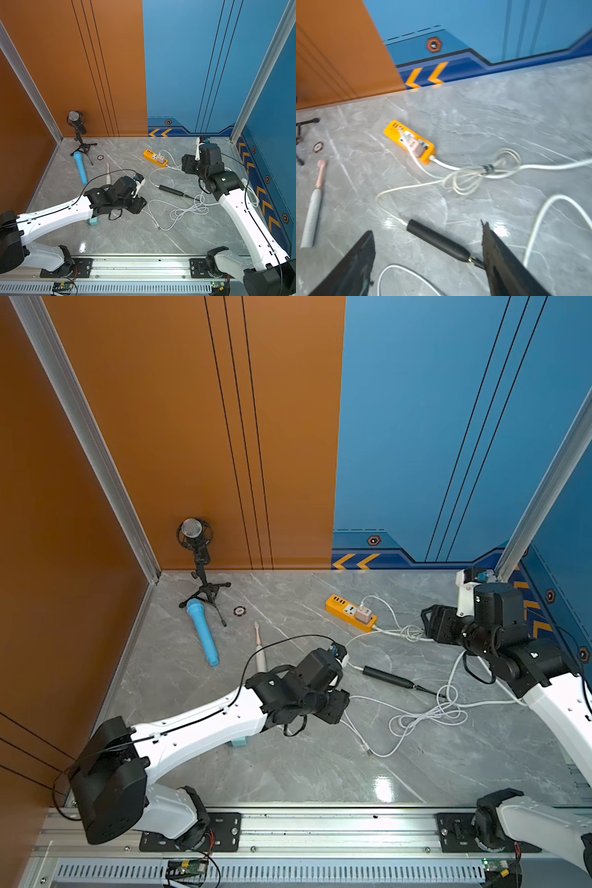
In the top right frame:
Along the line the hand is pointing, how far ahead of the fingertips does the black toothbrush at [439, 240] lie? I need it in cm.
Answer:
15.2 centimetres more.
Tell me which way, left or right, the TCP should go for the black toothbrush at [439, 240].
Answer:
Right, judging by the image.
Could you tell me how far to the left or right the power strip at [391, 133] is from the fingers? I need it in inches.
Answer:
My estimate is 4.4 inches to the left.
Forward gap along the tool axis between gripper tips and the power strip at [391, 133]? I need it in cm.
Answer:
About 36.8 centimetres, forward only.
